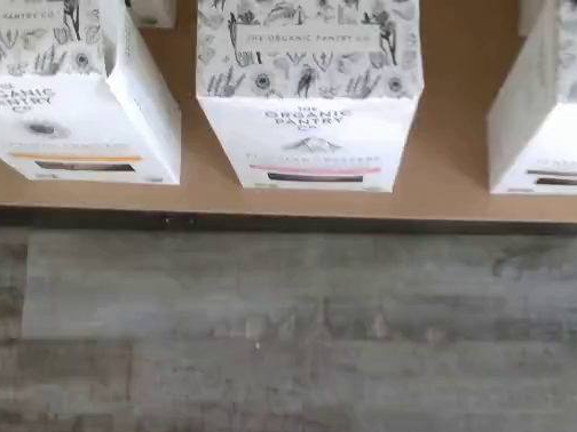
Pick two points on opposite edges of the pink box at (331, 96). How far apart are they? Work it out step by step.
Physical size ≈ 11.9 cm
Endpoints: (197, 96), (419, 96)
Size in pixels = 419 − 197 = 222 px
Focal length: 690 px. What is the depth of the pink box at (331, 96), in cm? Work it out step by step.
Depth = focal length × physical size ÷ size in pixels = 690 × 11.9 ÷ 222 = 37.0 cm
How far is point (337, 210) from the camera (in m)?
0.55
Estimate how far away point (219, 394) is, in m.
0.59
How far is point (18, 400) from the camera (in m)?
0.60
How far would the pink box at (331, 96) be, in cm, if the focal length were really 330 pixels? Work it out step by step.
Depth = focal length × physical size ÷ size in pixels = 330 × 11.9 ÷ 222 = 17.7 cm
